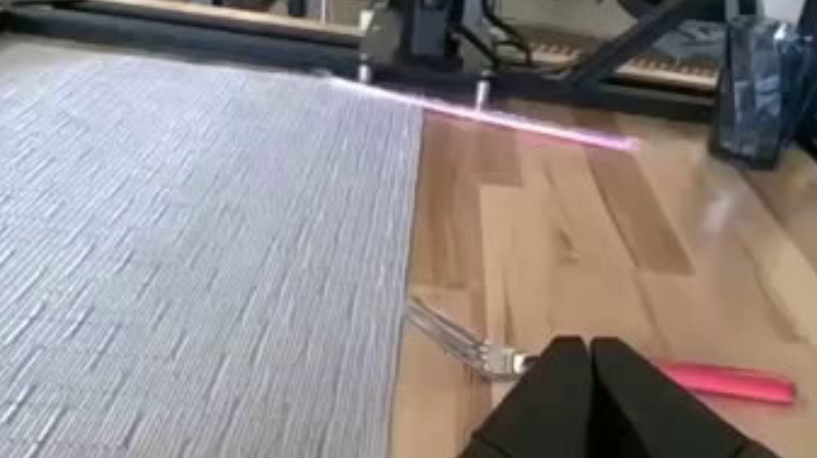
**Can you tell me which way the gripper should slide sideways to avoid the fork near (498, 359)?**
right

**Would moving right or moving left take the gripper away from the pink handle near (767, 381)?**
left

